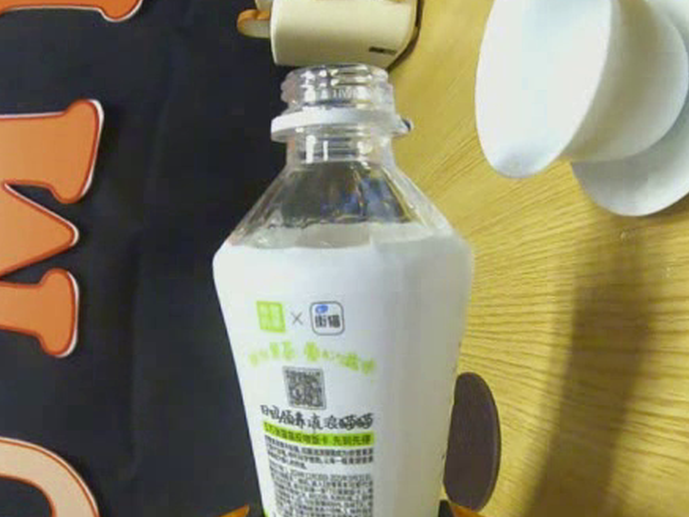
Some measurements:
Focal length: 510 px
Relative to the camera, point (284, 341) sits at a depth of 9.5 centimetres.
The camera sees point (237, 65) at a depth of 63.6 centimetres.
Point (19, 394) sits 54.0 centimetres from the camera.
